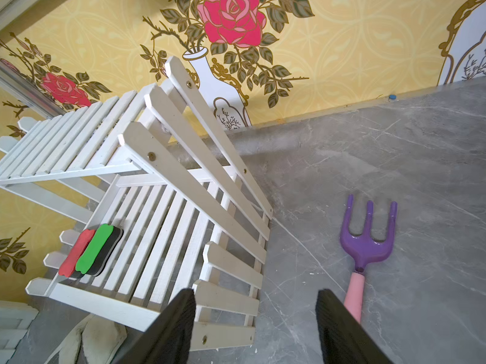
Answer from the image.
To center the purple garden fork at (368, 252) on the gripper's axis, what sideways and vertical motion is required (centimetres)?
Right 17.1 centimetres / down 13.4 centimetres
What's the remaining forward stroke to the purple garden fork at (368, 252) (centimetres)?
Approx. 16.9 centimetres
